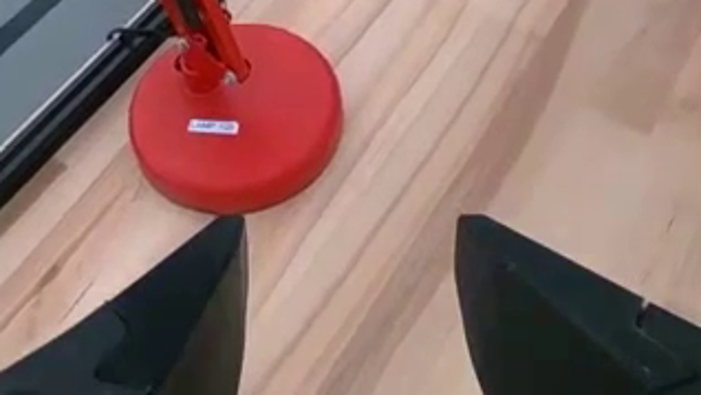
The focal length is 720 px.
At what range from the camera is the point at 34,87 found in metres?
1.654

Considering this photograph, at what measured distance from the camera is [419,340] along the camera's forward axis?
0.420m

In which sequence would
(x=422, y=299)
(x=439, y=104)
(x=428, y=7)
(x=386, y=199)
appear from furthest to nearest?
(x=428, y=7) > (x=439, y=104) > (x=386, y=199) > (x=422, y=299)

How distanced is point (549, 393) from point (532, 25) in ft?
1.616

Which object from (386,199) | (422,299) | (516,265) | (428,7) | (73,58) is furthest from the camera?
(73,58)

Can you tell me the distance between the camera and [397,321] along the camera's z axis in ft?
1.395

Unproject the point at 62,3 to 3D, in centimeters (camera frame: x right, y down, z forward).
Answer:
(-76.1, -51.2, 179.3)

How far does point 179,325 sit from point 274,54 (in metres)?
0.439

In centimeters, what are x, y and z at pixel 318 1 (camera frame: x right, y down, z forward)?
(-2.6, -15.6, 55.7)

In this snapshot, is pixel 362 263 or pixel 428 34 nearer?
pixel 362 263

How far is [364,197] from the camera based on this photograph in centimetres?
46.7

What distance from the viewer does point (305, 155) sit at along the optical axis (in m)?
0.458

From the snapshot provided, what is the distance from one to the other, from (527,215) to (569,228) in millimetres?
26

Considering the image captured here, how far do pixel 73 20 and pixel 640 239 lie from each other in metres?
1.654

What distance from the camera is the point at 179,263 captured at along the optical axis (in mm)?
88

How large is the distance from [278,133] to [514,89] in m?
0.171

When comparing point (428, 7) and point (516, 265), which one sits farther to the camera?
point (428, 7)

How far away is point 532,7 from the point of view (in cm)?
54.5

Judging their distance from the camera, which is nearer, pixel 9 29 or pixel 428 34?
pixel 428 34

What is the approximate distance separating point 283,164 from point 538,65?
202 mm

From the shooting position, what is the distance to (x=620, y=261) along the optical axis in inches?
17.32

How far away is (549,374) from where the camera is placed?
8.0 centimetres

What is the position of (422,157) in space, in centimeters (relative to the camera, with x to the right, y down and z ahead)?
(4.7, -2.7, 48.1)
